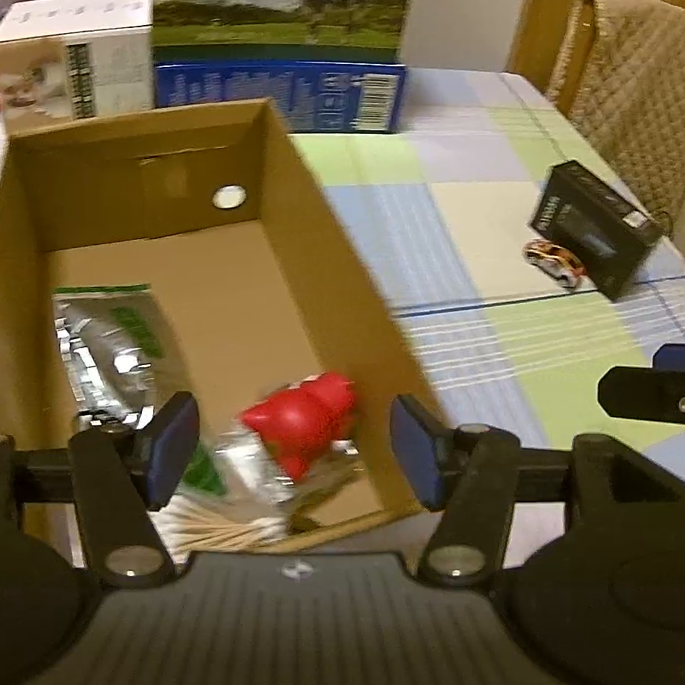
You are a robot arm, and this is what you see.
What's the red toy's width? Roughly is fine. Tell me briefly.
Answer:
About 4cm, judging by the image.
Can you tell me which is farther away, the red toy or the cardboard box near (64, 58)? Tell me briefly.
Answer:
The cardboard box is deeper.
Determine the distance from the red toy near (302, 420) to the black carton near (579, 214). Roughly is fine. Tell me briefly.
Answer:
That's roughly 36cm.
